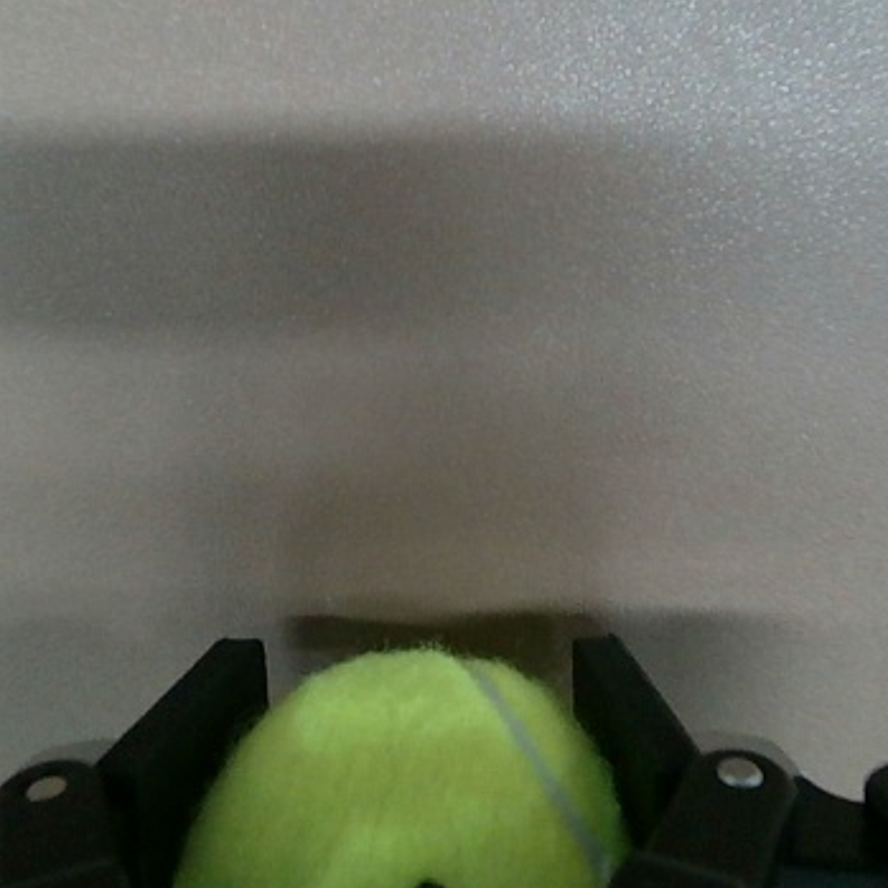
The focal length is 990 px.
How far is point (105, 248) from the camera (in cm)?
14.1
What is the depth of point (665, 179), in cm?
13.6
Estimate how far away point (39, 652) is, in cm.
15.3
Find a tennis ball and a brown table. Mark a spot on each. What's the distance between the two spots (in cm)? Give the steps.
Tennis ball: pixel (405, 795), depth: about 11.4 cm
Brown table: pixel (479, 36), depth: about 13.4 cm
Gap in the image plane: about 9.4 cm
Depth gap = 13.4 - 11.4 = 2.0 cm
Total distance = sqrt(gap in the image plane^2 + depth gap^2) = sqrt(9.4^2 + 2.0^2) = 9.6 cm
